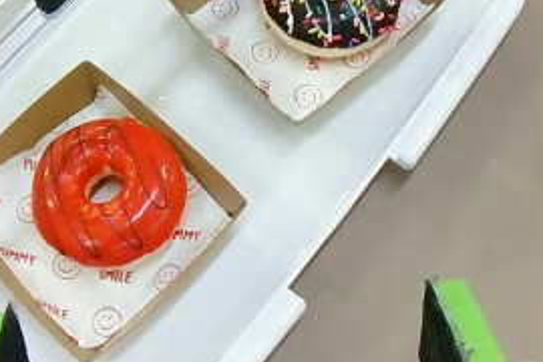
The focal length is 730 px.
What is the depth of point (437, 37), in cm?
46.3
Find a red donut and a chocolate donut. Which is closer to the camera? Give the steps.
Red donut: at (115, 230), depth ≈ 39.9 cm
Chocolate donut: at (348, 17), depth ≈ 44.6 cm
Comparison: 39.9 < 44.6
Closer: red donut
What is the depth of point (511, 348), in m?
0.38
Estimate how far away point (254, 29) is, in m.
0.47
